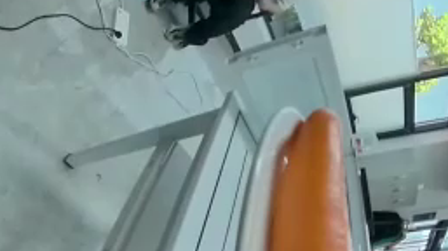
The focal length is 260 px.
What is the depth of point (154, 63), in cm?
155.5
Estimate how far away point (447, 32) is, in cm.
249.2
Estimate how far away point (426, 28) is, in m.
2.520
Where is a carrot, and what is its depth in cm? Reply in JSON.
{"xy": [309, 223], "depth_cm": 12.0}
